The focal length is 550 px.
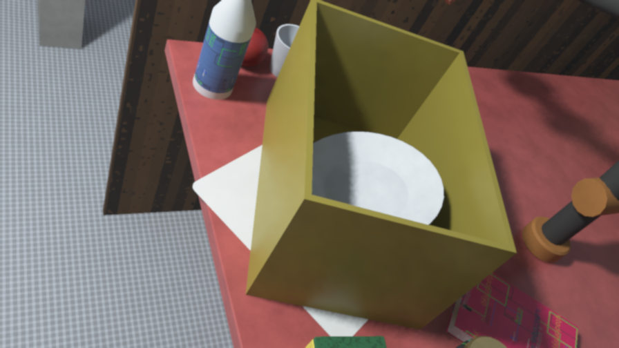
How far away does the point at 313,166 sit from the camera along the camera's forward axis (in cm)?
77.6

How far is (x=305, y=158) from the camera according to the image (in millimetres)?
599

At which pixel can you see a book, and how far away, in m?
(509,317), 0.826 m

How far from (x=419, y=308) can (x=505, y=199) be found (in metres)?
0.40

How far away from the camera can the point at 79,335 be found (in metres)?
1.49

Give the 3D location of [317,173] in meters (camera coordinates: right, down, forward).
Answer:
(0.011, 0.000, 0.771)

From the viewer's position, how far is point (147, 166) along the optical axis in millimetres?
1608

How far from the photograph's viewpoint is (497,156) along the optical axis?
3.661ft

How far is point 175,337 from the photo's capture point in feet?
5.20

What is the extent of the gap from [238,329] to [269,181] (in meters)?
0.20

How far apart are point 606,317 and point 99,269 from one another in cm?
133.2

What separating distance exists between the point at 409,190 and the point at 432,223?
0.08m

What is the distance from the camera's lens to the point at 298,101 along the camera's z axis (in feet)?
2.32

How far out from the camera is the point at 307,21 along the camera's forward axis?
79.6 centimetres

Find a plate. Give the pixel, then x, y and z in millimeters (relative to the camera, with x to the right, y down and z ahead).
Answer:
(376, 175), at (97, 2, 782)

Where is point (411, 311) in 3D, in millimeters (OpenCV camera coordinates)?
(138, 186, 739)

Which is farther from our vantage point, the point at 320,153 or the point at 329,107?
the point at 329,107

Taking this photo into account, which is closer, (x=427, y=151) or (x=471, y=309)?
(x=471, y=309)

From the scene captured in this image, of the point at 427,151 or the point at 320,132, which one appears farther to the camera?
the point at 320,132
